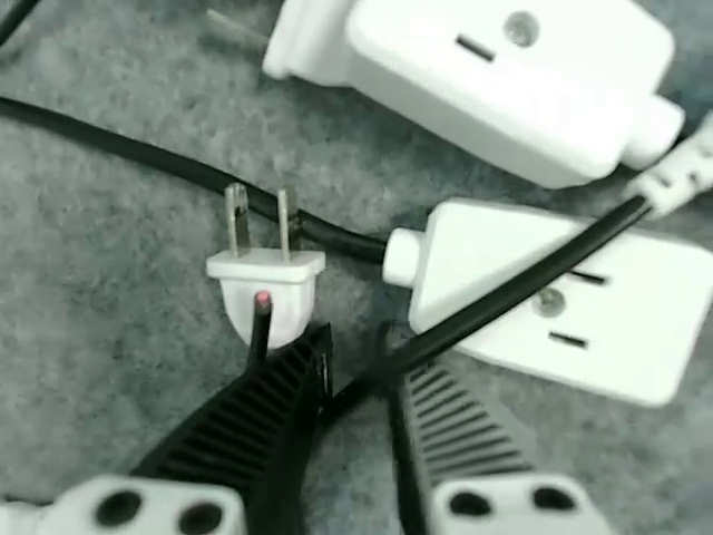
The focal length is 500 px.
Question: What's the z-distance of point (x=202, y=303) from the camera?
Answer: approximately 13.2 centimetres

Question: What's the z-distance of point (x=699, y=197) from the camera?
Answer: approximately 9.5 centimetres

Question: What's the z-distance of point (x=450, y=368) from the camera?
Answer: approximately 10.7 centimetres

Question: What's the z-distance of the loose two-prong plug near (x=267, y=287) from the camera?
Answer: approximately 10.5 centimetres

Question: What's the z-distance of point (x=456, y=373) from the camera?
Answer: approximately 10.5 centimetres

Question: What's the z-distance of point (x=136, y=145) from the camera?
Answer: approximately 12.1 centimetres

